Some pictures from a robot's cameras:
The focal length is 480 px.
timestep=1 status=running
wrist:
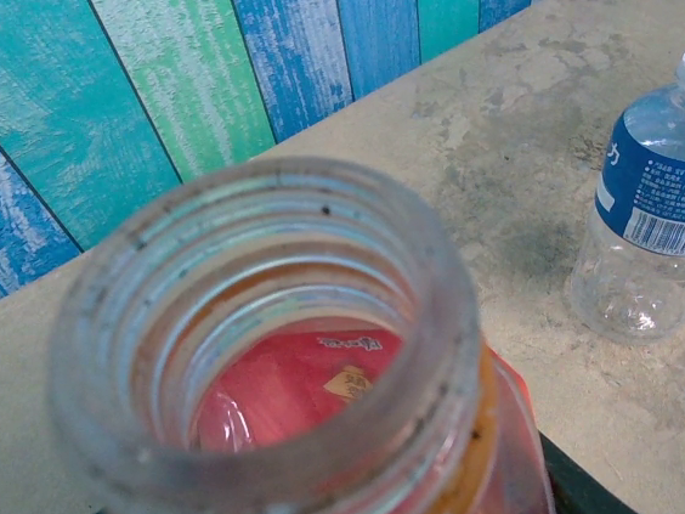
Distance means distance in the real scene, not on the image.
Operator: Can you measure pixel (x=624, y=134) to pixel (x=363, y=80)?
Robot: approx 13 inches
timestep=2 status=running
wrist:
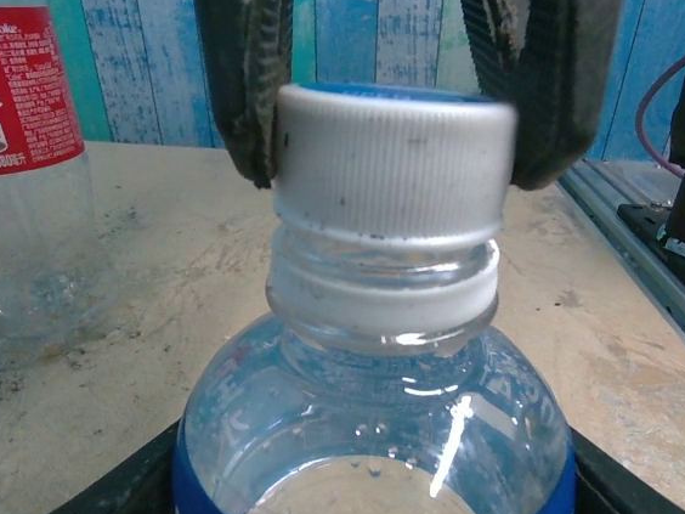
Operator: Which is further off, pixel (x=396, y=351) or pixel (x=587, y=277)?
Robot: Pixel (x=587, y=277) is the more distant one.
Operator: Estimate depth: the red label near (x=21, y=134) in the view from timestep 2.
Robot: 8 inches, roughly.
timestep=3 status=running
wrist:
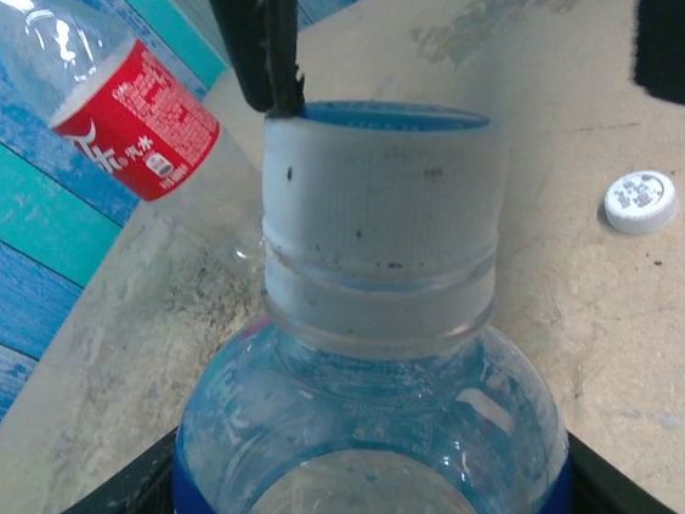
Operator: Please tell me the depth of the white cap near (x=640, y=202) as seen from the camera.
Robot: About 8 inches.
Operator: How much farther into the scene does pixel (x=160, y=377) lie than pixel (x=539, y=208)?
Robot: About 4 inches.
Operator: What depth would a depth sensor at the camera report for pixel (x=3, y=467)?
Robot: Approximately 17 inches.
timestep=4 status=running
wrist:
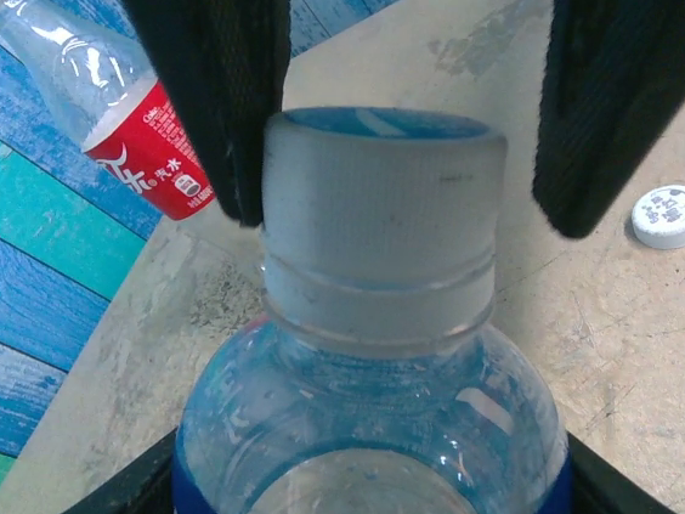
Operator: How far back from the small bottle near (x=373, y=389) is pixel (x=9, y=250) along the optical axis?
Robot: It's 18 inches farther away.
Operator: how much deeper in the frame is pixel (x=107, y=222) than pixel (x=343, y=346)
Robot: Pixel (x=107, y=222) sits 22 inches further back.
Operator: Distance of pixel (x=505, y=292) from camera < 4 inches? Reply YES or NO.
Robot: NO
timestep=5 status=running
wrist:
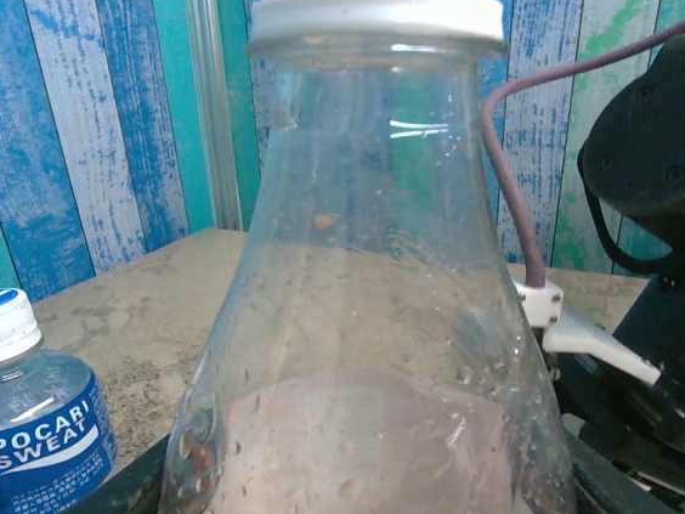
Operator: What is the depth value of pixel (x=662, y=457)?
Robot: Around 7 inches.
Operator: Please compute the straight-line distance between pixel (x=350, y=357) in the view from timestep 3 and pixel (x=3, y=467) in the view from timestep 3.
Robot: Roughly 20 inches in a straight line.
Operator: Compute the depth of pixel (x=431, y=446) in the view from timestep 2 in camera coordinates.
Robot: Roughly 3 inches.
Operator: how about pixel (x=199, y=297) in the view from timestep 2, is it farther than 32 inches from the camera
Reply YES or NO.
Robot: NO
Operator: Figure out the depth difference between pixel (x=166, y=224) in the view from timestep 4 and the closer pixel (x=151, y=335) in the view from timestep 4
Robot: I'd say 6 inches.
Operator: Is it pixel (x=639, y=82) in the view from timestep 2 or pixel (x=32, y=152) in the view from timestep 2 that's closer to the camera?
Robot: That's pixel (x=32, y=152) in the view from timestep 2.
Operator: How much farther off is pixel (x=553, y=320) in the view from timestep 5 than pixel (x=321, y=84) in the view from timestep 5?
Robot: By about 5 inches.
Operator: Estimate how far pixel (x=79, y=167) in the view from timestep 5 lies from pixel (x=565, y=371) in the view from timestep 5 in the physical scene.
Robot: Best guess: 25 inches.
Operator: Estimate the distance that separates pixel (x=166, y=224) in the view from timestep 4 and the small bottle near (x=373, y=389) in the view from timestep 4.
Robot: Approximately 24 inches.
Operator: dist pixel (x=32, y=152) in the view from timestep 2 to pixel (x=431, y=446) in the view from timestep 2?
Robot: Roughly 9 inches.
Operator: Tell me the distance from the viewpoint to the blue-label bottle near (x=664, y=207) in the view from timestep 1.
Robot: The camera is 7 inches from the blue-label bottle near (x=664, y=207) in the view from timestep 1.
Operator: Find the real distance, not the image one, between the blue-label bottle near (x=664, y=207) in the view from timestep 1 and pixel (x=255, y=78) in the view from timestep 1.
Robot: I get 13 inches.
